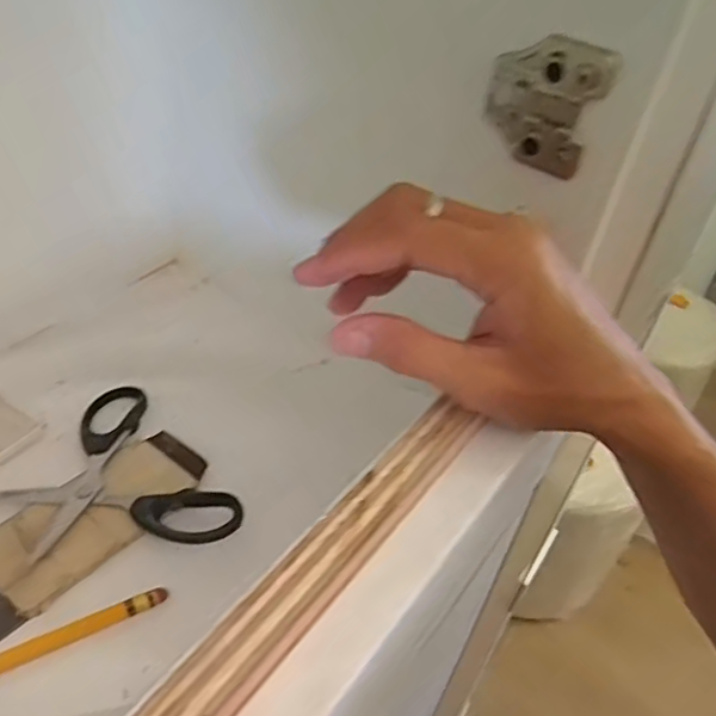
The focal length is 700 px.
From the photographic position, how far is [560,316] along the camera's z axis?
26.6cm

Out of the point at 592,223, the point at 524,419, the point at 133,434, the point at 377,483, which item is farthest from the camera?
the point at 133,434

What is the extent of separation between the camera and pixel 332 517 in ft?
0.79

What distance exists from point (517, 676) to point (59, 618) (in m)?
1.53

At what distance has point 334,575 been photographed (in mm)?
227

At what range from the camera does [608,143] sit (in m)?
0.31

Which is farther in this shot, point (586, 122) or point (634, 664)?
point (634, 664)

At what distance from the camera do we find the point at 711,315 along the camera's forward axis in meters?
1.89

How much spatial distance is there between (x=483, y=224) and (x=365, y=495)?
0.11 metres

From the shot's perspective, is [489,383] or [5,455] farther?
[5,455]

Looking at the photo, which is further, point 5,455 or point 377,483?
point 5,455

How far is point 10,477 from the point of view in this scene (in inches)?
13.64

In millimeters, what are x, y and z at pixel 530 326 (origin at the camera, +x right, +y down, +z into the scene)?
(65, -12, 267)

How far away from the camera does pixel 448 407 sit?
286 mm

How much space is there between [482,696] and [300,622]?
1.56m

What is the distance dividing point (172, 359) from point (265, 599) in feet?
0.79

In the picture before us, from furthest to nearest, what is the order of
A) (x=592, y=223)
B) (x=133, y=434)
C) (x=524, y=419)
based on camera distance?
(x=133, y=434), (x=592, y=223), (x=524, y=419)

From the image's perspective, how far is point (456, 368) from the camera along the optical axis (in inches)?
10.80

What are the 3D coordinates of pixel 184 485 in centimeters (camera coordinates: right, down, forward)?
(-8.9, 6.5, 35.4)

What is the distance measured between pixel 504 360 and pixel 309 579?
113mm

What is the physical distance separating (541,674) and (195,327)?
4.823ft

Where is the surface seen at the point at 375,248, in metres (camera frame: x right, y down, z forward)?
(0.006, -0.040, 0.263)

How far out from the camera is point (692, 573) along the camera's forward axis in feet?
1.20
